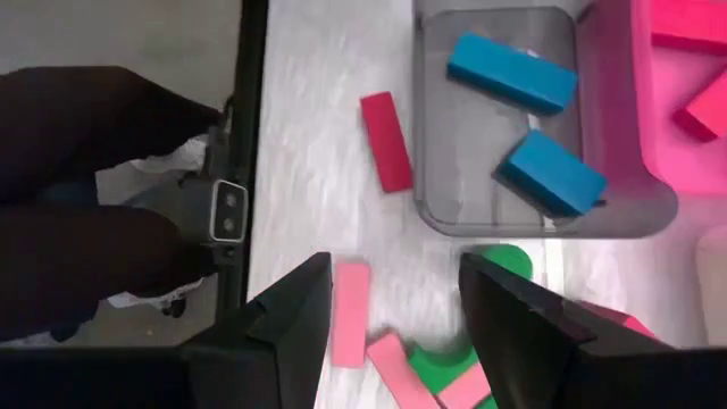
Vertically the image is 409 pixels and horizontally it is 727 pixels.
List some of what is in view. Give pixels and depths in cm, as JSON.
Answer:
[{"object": "red bar", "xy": [386, 143], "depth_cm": 28.3}, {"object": "grey tray", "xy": [426, 210], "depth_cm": 28.0}]

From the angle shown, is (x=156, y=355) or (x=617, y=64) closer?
(x=156, y=355)

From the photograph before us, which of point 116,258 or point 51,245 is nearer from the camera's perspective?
point 51,245

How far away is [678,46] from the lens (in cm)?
27.2

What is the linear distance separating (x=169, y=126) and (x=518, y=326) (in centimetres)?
91.0

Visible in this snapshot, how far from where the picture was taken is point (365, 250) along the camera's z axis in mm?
288

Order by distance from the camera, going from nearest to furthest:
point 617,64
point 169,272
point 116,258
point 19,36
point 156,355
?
point 156,355 → point 617,64 → point 116,258 → point 169,272 → point 19,36

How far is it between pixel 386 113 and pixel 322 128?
0.184 feet

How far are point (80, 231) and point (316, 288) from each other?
2.146 feet

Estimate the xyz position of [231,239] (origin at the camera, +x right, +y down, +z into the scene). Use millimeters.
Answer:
(-98, 25, 271)

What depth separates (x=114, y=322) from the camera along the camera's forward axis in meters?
1.172

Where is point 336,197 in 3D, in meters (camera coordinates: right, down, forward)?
(-0.022, -0.006, 0.296)

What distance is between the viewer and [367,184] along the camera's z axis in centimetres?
29.4

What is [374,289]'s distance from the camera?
11.19 inches

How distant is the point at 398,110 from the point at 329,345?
0.191 metres

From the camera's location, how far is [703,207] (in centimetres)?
26.2

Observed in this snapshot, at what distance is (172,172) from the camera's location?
3.828 ft

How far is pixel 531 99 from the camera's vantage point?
0.272m
